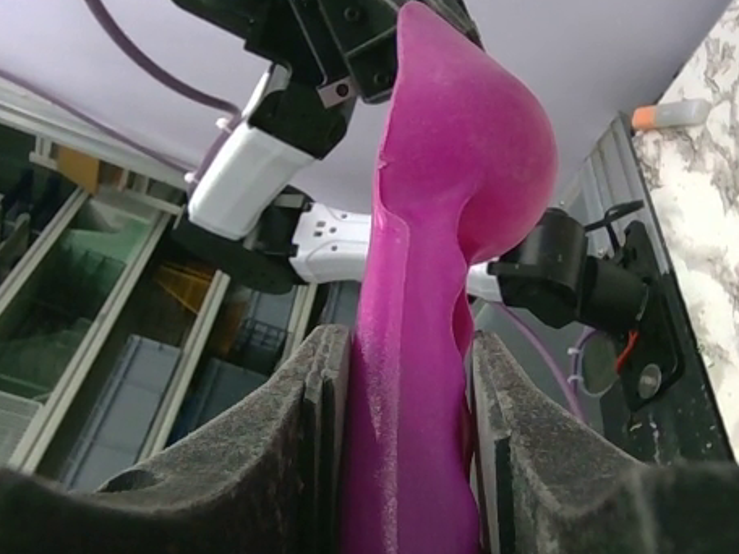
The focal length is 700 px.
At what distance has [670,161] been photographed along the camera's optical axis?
0.67m

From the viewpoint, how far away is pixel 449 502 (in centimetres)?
10.8

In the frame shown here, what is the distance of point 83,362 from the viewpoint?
7.706 ft

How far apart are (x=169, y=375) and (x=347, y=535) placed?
96.35 inches

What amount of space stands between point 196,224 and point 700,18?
57.2 cm

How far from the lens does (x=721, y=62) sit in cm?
63.5

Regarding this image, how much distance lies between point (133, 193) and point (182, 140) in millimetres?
2107

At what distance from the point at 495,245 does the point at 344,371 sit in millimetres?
64

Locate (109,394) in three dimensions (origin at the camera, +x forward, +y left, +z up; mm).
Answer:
(2353, 826, -374)

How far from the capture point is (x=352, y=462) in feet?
0.38

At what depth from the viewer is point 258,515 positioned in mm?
68

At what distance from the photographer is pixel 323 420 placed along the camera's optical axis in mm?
100

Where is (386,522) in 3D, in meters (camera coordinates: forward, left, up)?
(0.105, -0.003, -0.036)

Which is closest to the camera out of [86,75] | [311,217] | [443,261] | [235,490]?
[235,490]

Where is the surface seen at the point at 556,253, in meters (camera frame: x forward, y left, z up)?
(0.578, -0.157, 0.020)

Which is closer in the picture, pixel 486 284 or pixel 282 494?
pixel 282 494

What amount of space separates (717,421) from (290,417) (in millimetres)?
483

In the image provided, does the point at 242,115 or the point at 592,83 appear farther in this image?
the point at 592,83

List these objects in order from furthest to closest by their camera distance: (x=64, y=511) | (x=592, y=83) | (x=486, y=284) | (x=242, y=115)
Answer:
(x=592, y=83) → (x=486, y=284) → (x=242, y=115) → (x=64, y=511)

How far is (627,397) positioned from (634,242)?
0.16 meters

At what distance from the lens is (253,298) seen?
2.85m

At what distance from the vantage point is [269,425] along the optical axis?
9.2 centimetres

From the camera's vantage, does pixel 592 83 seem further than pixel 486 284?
Yes
